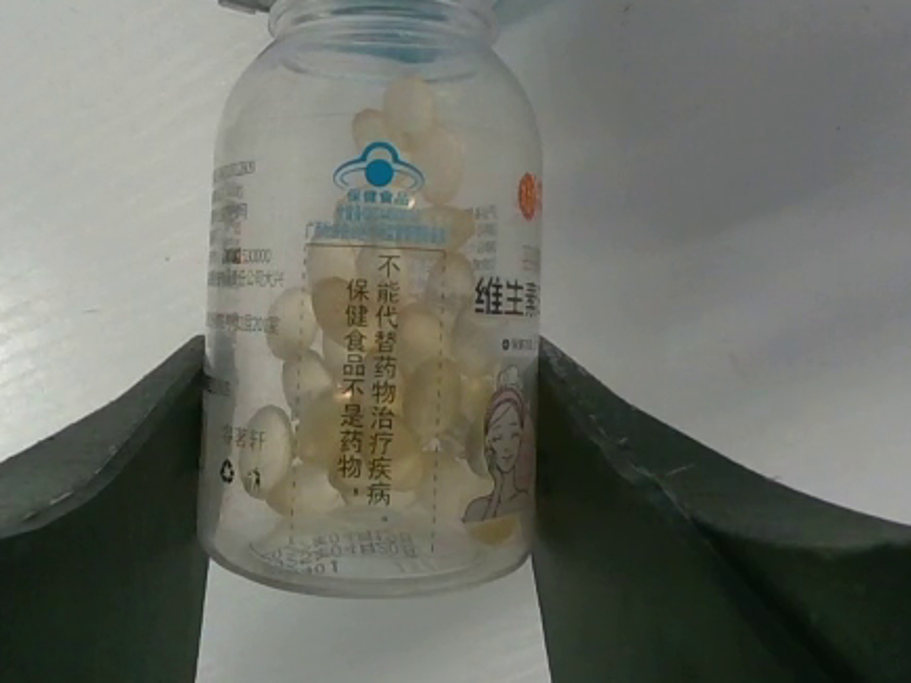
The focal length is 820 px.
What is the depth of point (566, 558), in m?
0.108
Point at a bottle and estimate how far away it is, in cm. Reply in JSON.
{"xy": [373, 359], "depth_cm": 10.6}
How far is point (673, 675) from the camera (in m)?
0.070
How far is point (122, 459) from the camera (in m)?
0.089
